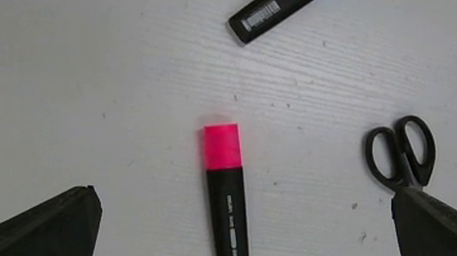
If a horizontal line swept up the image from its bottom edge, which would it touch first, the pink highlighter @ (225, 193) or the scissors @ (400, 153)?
The pink highlighter

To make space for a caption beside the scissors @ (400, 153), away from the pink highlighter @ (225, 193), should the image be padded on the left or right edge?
Right

